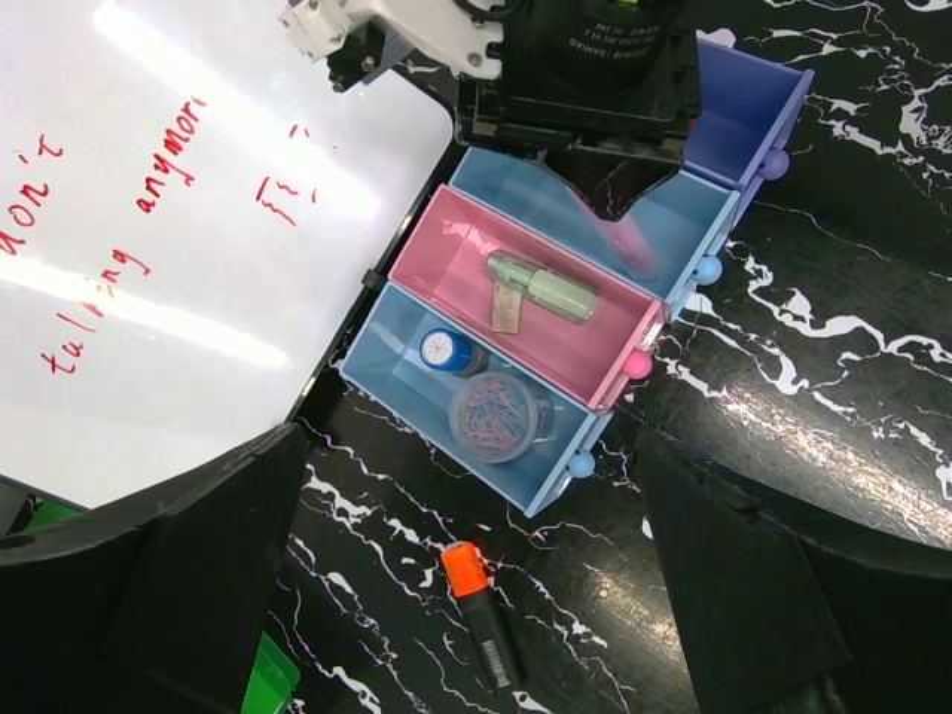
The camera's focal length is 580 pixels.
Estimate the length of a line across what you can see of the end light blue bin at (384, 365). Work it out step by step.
True size: about 18.1 cm
Edge pixels: (356, 337), (586, 474)
Apparent size = sqrt((586 - 356)^2 + (474 - 337)^2) = 268 px
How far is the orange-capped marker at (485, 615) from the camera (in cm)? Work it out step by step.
True size: about 2.6 cm
Edge pixels: (467, 623), (500, 610)
Apparent size = sqrt((500 - 467)^2 + (623 - 610)^2) = 35 px
Depth = focal length * true size / apparent size = 580 * 2.6 / 35 = 43.1 cm
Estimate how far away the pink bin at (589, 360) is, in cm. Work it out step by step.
True size: about 18.2 cm
Edge pixels: (412, 233), (649, 369)
Apparent size = sqrt((649 - 412)^2 + (369 - 233)^2) = 273 px
Depth = focal length * true size / apparent size = 580 * 18.2 / 273 = 38.7 cm
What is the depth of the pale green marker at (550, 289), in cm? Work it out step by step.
True size: about 8.5 cm
Edge pixels: (487, 258), (594, 311)
Apparent size = sqrt((594 - 487)^2 + (311 - 258)^2) = 119 px
Depth = focal length * true size / apparent size = 580 * 8.5 / 119 = 41.4 cm
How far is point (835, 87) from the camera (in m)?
0.38
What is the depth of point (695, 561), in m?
0.11
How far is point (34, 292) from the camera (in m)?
0.41
